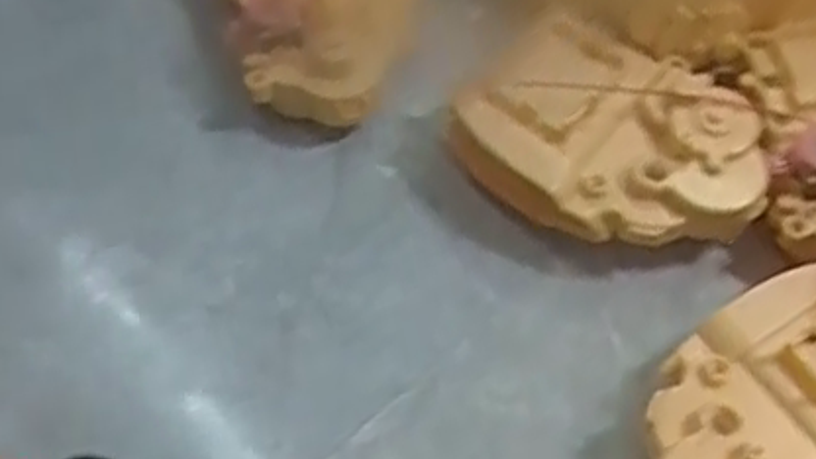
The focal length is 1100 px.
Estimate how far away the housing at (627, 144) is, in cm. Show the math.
Edge pixels: (462, 90), (756, 217)
Physical size ≈ 11.1 cm
Size in the image = √((756 - 462)² + (217 - 90)²) = 320 px
Depth = focal length × physical size / size in the image = 1100 × 11.1 / 320 = 38.2 cm
